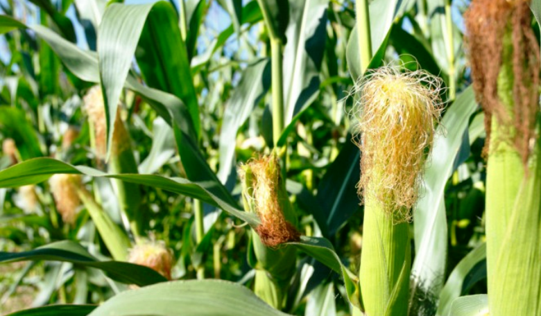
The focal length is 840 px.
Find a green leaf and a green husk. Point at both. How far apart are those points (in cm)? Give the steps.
Green leaf: at (434, 197), depth: about 95.5 cm
Green husk: at (264, 254), depth: about 91.5 cm
Difference in the image plane: about 20.2 cm
Depth difference = 95.5 - 91.5 = 4.0 cm
Distance = sqrt(difference in the image plane^2 + depth difference^2) = sqrt(20.2^2 + 4.0^2) = 20.6 cm
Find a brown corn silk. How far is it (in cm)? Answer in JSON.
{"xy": [394, 135], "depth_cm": 74.2}
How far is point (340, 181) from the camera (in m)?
1.049
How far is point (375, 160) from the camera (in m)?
0.757
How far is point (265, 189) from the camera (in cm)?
84.9
